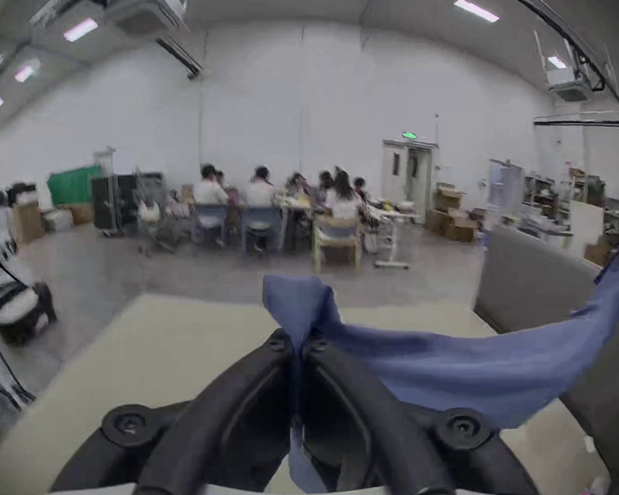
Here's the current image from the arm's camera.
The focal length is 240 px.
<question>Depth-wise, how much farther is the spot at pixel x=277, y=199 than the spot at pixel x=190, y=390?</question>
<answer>2.48 meters</answer>
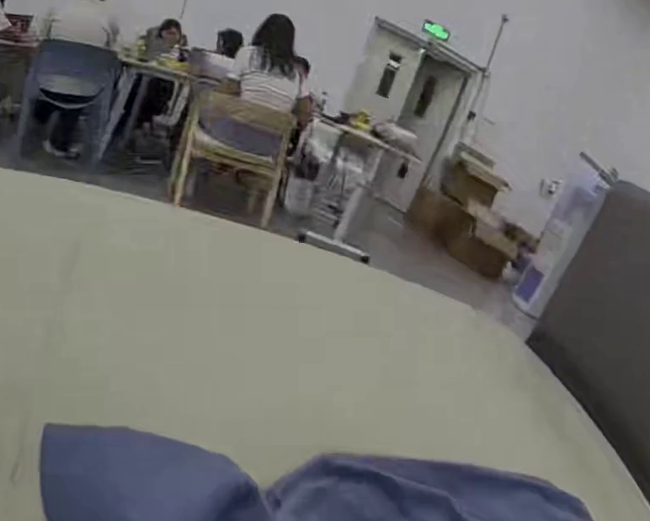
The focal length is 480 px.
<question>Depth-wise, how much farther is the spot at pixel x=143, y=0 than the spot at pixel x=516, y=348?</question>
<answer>3.56 meters</answer>
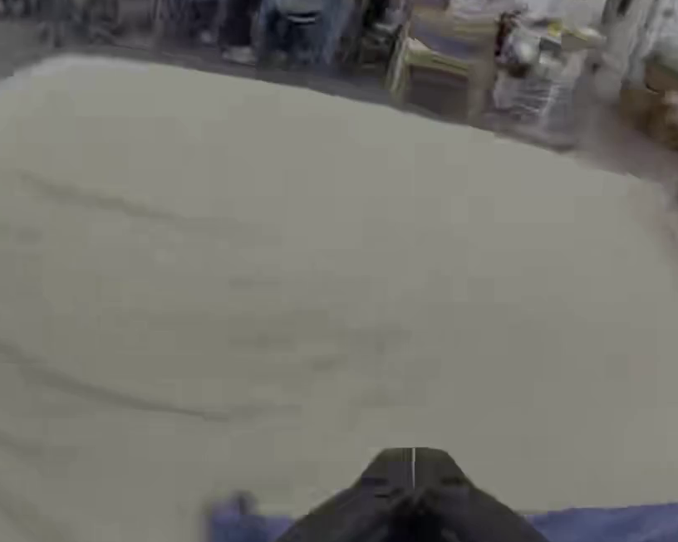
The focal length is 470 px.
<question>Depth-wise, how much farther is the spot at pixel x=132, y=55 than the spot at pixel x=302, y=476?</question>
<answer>2.62 meters</answer>
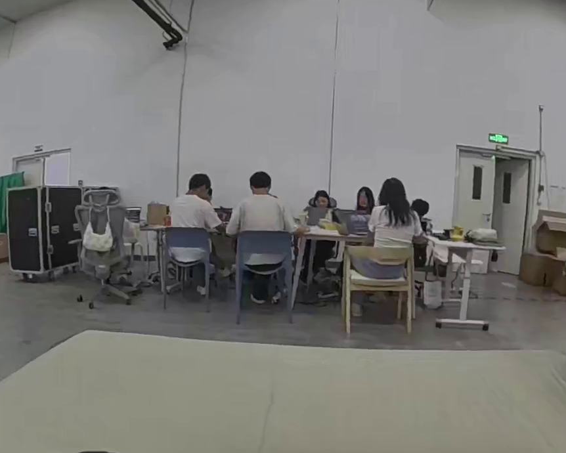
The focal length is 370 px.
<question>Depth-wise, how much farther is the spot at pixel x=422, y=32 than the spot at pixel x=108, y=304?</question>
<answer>2.00 meters</answer>
